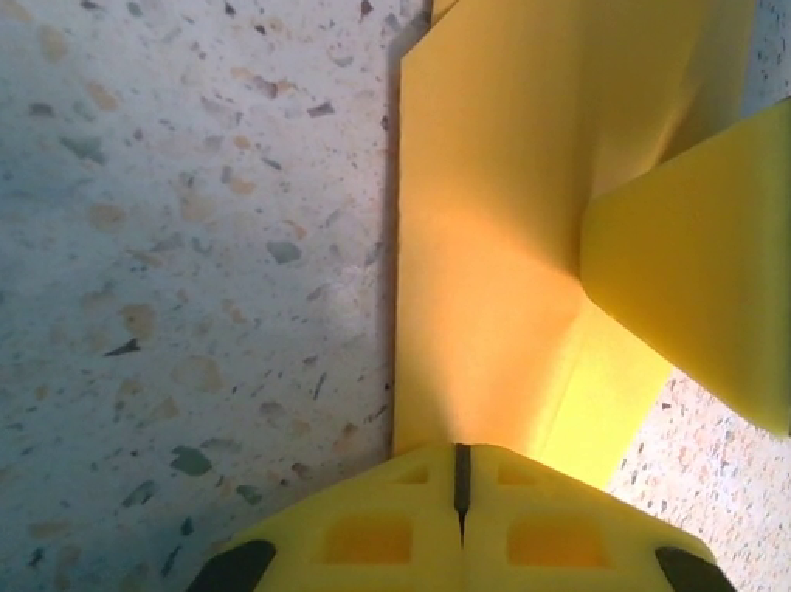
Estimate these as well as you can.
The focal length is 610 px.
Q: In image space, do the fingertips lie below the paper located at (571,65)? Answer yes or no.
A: Yes.
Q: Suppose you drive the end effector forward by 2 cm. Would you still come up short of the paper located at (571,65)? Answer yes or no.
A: Yes
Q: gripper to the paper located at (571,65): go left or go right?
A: I'd say right.
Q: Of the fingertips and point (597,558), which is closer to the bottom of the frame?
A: Point (597,558) is closer to the bottom edge than the fingertips.
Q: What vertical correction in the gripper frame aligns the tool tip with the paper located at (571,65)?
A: The gripper should go 5.6 cm up.
